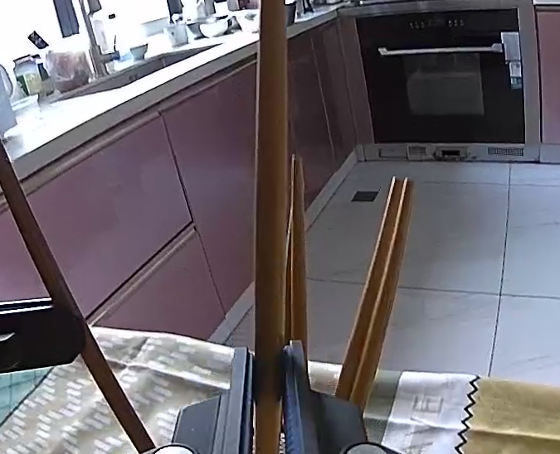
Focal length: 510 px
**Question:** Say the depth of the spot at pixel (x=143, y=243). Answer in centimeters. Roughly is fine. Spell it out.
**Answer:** One hundred seventeen centimetres.

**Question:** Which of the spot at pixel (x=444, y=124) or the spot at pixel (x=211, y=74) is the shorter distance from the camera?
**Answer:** The spot at pixel (x=211, y=74).

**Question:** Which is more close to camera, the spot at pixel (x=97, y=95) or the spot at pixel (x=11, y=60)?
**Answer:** The spot at pixel (x=97, y=95).

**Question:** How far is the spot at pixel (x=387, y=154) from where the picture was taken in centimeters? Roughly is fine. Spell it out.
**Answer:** Two hundred fifty-three centimetres.

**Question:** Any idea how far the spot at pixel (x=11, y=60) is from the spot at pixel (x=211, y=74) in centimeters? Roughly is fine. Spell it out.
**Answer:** Seventy-three centimetres.

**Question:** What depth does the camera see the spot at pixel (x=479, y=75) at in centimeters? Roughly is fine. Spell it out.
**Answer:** Two hundred fourteen centimetres.

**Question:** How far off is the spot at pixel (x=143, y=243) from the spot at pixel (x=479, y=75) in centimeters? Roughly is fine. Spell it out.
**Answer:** One hundred seventy-three centimetres.

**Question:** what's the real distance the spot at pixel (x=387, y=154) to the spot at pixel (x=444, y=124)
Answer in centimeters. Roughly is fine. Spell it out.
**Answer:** Thirty-four centimetres.

